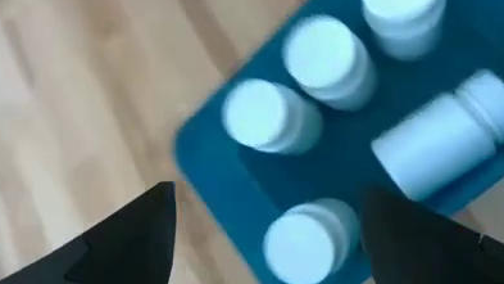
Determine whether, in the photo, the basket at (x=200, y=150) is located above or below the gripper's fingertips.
above
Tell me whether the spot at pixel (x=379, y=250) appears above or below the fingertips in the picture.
below
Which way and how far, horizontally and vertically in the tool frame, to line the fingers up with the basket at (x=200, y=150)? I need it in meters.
0.029 m to the left, 0.043 m down
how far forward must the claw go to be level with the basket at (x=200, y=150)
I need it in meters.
about 0.135 m
